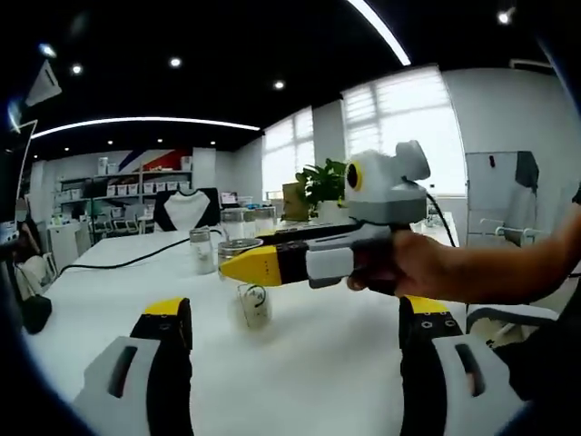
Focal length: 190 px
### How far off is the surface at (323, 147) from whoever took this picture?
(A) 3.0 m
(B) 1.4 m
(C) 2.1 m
(A) 3.0 m

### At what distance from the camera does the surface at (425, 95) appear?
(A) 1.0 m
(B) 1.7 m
(B) 1.7 m

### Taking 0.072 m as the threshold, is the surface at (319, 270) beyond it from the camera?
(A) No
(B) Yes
(B) Yes

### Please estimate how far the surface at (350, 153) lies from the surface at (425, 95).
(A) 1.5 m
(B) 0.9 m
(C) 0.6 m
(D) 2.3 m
(A) 1.5 m

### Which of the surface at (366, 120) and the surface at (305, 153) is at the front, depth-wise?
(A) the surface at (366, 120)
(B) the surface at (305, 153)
(A) the surface at (366, 120)

